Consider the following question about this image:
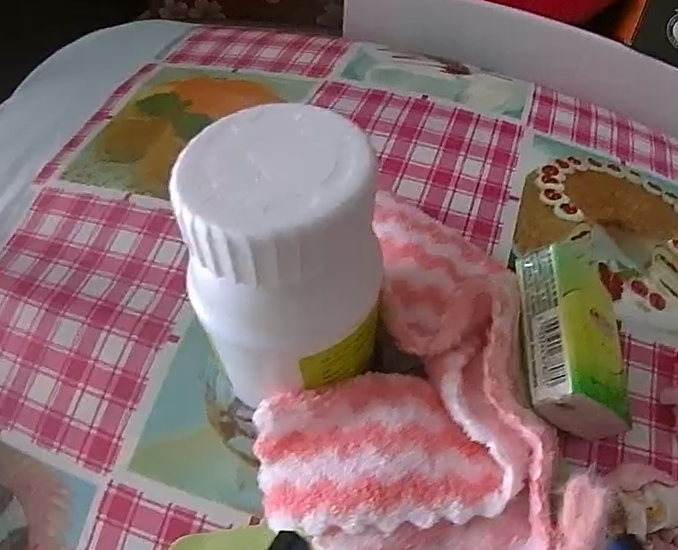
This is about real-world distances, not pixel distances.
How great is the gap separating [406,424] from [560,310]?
65 millimetres

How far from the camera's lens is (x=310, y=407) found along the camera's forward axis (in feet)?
0.520

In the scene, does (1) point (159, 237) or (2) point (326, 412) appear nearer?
(2) point (326, 412)

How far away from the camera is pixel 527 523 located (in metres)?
0.135

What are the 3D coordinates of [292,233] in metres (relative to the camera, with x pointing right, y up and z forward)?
(-0.010, 0.009, 0.113)

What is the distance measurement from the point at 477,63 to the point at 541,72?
0.048 meters

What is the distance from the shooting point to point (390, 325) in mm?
178

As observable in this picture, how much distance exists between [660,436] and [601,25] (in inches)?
11.96

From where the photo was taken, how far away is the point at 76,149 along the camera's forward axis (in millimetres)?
284

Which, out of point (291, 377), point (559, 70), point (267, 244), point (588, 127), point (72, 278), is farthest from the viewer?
point (559, 70)

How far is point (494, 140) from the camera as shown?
27.9 cm

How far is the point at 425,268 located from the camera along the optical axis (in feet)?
0.651

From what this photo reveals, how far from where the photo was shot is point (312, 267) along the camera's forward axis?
12.2 cm

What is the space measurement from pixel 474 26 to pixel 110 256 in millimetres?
288

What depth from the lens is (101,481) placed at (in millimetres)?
176

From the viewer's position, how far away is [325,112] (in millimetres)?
135

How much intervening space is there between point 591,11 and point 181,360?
347mm

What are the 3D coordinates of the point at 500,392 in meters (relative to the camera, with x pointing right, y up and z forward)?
(0.049, -0.035, 0.151)

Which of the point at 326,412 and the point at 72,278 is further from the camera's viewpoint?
the point at 72,278

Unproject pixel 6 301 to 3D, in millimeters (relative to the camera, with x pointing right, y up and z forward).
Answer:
(-163, -2, 220)

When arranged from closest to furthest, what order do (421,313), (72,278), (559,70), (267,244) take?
(267,244), (421,313), (72,278), (559,70)

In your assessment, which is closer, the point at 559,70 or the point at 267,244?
the point at 267,244

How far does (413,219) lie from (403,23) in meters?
0.231
